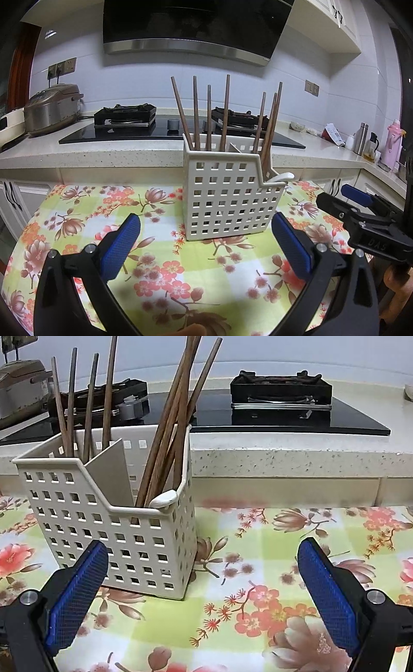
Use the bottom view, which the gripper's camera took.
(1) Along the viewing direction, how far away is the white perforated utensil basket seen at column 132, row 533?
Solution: The white perforated utensil basket seen at column 132, row 533 sits about 0.203 metres away.
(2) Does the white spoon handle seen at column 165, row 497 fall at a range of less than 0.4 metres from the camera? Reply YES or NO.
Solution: YES
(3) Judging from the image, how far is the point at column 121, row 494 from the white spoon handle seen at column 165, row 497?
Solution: Roughly 0.094 metres in a straight line.
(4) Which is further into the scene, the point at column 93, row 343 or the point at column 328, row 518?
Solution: The point at column 93, row 343 lies farther out.
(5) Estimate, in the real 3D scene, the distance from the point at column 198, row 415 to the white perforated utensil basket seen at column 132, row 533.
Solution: Roughly 0.311 metres in a straight line.
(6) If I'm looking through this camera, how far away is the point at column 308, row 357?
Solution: Roughly 0.735 metres from the viewpoint.
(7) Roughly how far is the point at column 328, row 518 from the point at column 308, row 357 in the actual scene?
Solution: 0.663 metres or so.
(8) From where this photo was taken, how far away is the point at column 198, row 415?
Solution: Close to 0.453 metres.
